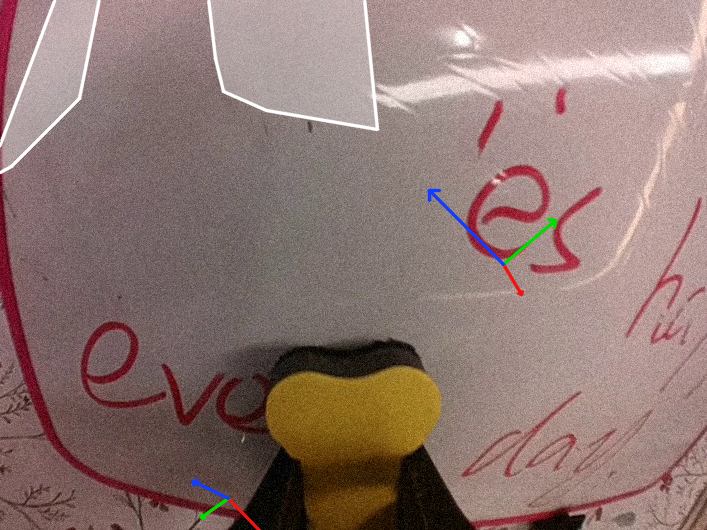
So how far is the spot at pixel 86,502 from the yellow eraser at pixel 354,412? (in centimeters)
17.7

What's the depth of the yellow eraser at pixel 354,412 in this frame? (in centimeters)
7.4

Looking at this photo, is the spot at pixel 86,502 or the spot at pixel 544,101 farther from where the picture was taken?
spot at pixel 86,502

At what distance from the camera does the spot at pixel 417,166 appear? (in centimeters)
7.7

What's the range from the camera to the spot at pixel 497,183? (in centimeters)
7.9

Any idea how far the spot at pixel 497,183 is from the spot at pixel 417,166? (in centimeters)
1.9

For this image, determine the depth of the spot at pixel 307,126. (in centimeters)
7.3

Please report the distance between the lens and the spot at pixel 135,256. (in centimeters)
8.0

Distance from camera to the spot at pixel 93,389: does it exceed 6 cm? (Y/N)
Y

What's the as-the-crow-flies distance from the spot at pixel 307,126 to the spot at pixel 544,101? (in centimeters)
5.3

